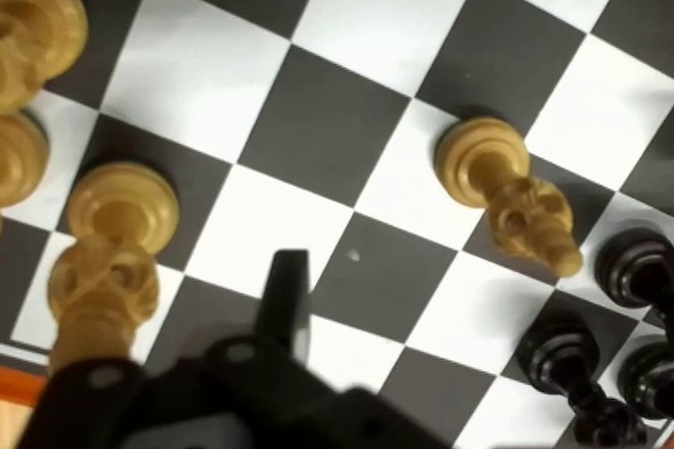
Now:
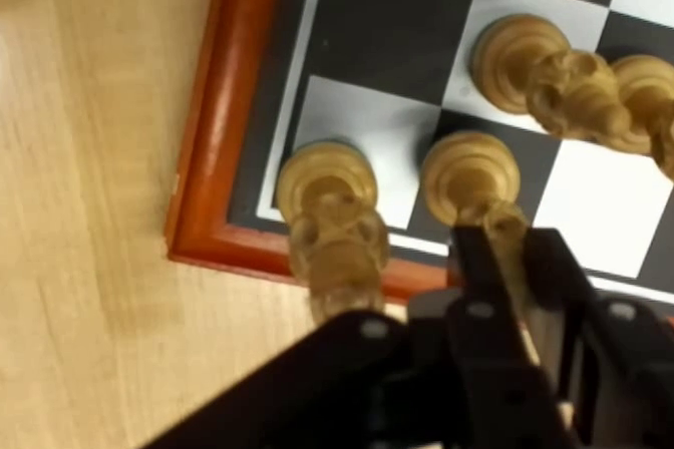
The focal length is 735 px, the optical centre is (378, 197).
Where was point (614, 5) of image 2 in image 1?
[105, 108]
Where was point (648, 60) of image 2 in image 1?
[129, 173]
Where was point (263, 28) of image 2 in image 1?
out of view
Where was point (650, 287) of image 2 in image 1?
hidden
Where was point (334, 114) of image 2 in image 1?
out of view
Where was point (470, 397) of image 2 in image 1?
on the gripper
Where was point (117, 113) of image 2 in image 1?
out of view
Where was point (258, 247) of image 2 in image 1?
out of view
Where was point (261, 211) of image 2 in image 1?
out of view
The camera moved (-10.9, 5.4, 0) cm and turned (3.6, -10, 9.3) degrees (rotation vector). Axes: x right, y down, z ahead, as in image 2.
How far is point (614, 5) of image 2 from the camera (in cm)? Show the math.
In image 1: (105, 108)
Lens distortion: small
With the camera's turn undone = (105, 108) rotated by (-3.6, 10, -9.3) degrees = (237, 190)
Shift in x = 237 - 614 = -377 px
Pixels from centre = 237 - 378 = -141 px
Depth = (focal length × move right - pixels from centre × move ahead) / shift = (735 × (-10.9) - (-141) × 0) / (-377) = (-8011.5 - 0) / (-377) = -8011.5 / (-377) = 21.3 cm
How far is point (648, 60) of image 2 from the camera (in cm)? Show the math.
In image 1: (129, 173)
Lens distortion: small
With the camera's turn undone = (129, 173) rotated by (-3.6, 10, -9.3) degrees = (268, 248)
Shift in x = 268 - 648 = -380 px
Pixels from centre = 268 - 378 = -110 px
Depth = (focal length × move right - pixels from centre × move ahead) / shift = (735 × (-10.9) - (-110) × 0) / (-380) = (-8011.5 - 0) / (-380) = -8011.5 / (-380) = 21.1 cm
